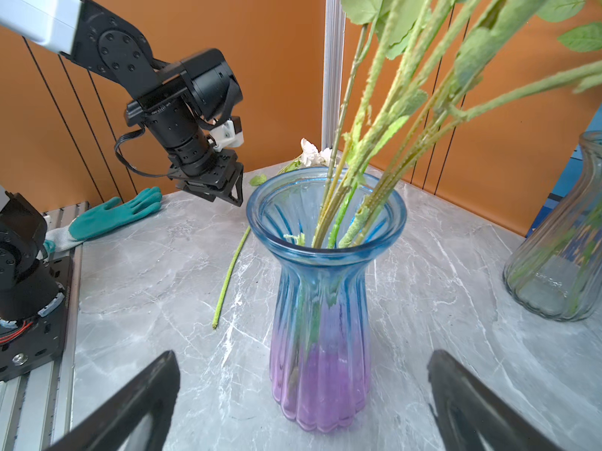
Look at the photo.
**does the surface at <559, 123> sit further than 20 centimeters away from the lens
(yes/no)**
Yes.

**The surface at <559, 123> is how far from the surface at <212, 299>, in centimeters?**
64.3 centimeters.

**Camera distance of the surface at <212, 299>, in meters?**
0.384 meters.

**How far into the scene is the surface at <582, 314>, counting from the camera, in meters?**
0.335 meters.

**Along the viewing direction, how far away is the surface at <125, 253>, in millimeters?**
468 millimeters.

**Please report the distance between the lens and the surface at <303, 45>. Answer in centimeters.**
72.5 centimeters.

